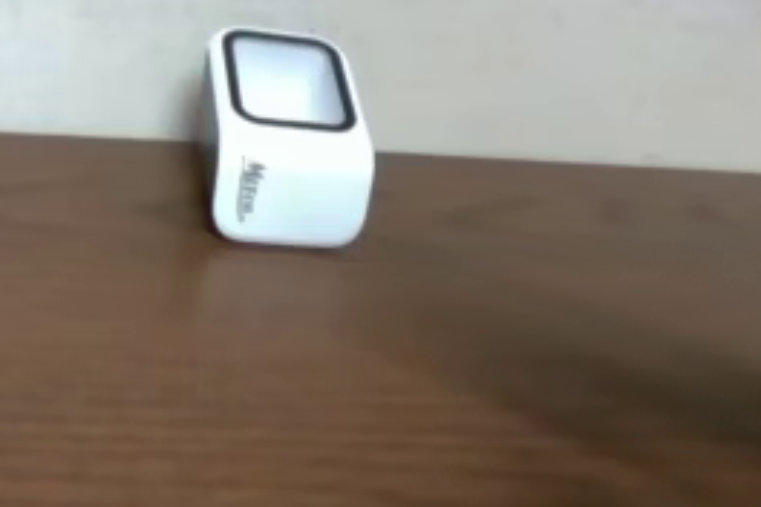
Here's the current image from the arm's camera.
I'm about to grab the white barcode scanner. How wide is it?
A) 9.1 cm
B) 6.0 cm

A) 9.1 cm

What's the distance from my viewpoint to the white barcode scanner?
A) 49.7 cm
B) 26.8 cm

A) 49.7 cm

